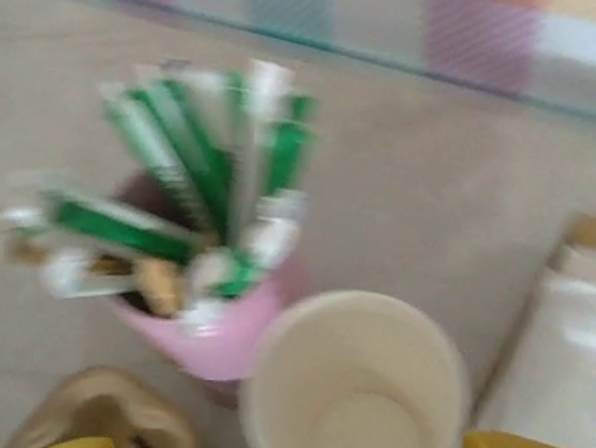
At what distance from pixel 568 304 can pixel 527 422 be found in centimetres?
8.0

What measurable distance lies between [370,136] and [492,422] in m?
0.25

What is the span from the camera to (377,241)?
1.672ft

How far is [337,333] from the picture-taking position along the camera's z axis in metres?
0.32

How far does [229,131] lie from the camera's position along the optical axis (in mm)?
352

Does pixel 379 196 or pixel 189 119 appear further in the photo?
pixel 379 196

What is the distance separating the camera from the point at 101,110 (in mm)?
616

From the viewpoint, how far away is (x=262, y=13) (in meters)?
0.63

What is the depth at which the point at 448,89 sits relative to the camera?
58.0 cm

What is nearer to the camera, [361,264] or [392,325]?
[392,325]

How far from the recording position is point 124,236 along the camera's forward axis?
35.0 centimetres

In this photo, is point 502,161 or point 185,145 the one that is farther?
point 502,161

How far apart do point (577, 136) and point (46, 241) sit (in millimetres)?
407

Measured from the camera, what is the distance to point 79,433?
16.34 inches

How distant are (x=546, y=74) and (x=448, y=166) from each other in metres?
0.11

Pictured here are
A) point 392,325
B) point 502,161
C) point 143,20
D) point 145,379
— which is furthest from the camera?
point 143,20

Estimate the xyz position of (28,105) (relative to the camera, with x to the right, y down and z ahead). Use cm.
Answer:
(-25.3, -11.2, 63.2)

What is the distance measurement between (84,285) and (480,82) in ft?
1.31

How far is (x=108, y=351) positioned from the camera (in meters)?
0.50

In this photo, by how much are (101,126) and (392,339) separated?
39.2cm

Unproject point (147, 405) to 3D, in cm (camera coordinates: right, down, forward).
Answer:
(-8.8, 10.5, 39.7)

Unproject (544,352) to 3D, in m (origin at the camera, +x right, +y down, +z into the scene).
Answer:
(0.147, 0.077, 0.414)

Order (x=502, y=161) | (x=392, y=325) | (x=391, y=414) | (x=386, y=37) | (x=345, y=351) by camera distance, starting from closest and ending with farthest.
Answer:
(x=392, y=325)
(x=345, y=351)
(x=391, y=414)
(x=502, y=161)
(x=386, y=37)
